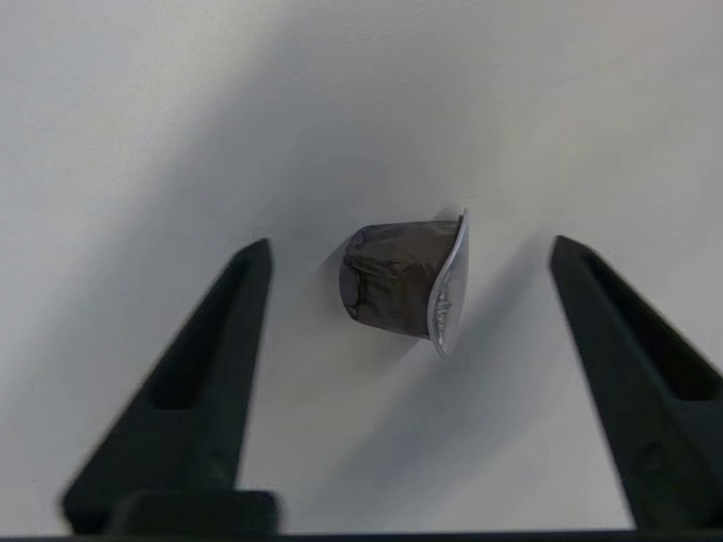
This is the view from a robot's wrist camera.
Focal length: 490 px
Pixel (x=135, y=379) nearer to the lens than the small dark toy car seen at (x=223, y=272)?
not visible
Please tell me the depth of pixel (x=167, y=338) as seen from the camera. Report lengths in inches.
5.4
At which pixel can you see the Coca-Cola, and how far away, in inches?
Coca-Cola not found
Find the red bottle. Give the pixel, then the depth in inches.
not in view
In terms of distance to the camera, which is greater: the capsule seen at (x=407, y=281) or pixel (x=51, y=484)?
pixel (x=51, y=484)
